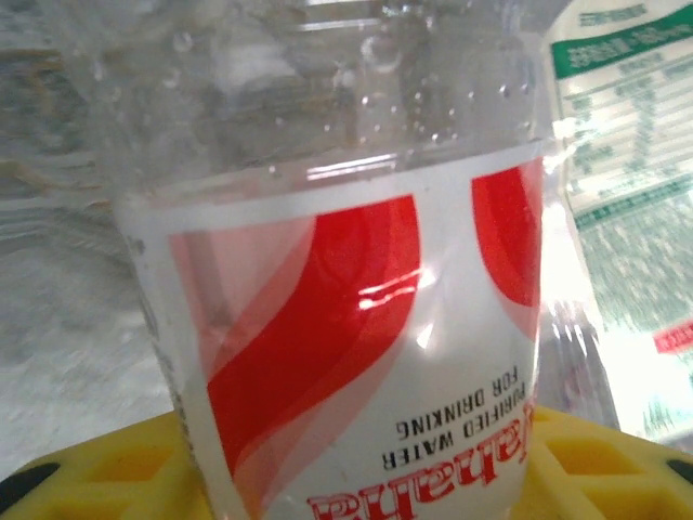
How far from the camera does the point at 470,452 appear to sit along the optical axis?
2.28 inches

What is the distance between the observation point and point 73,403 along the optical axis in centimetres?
12.5

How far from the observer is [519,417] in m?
0.064

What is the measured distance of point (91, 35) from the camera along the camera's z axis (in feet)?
0.351

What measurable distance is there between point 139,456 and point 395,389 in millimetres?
47

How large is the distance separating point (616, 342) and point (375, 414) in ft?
0.274

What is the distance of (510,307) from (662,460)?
3.2 cm

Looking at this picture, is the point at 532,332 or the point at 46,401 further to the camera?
the point at 46,401

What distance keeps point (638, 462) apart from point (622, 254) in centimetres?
5.7

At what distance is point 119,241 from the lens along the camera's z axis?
0.119 m

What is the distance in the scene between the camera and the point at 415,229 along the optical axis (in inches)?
2.19

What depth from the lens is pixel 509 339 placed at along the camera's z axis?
61 millimetres

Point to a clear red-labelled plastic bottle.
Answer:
[358,325]

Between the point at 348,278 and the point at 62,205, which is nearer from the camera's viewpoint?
the point at 348,278

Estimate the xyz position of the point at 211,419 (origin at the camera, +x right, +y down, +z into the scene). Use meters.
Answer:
(-0.019, 0.021, 0.056)

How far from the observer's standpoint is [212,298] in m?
0.054

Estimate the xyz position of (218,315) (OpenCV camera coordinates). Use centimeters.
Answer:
(-1.7, 0.7, 5.4)

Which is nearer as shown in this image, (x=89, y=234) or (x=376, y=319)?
(x=376, y=319)
